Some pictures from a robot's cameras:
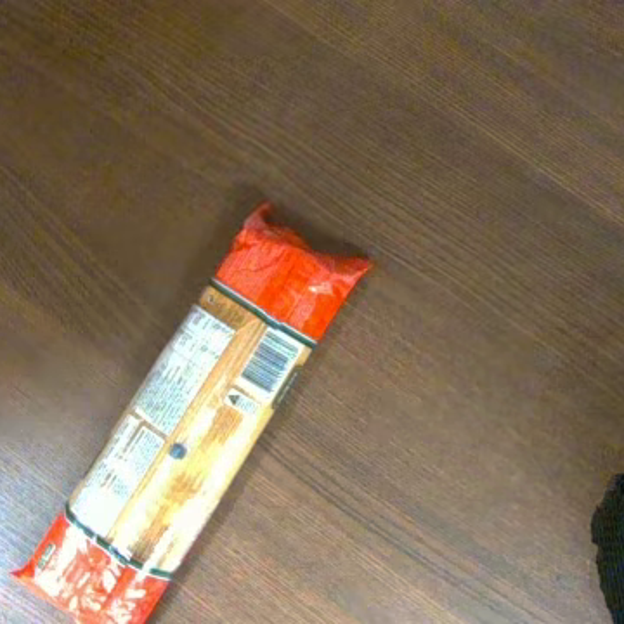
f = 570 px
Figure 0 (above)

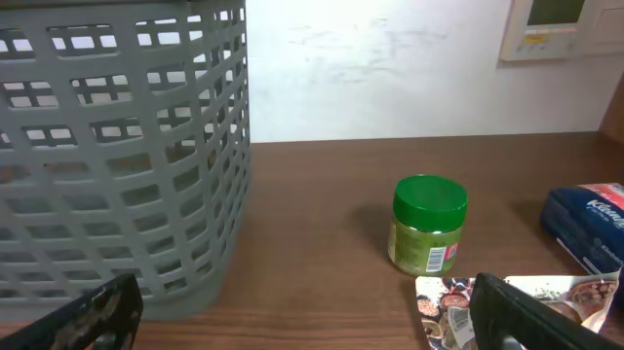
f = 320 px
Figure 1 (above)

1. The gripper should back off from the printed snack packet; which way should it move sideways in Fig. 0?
right
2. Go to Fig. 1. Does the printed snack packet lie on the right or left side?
right
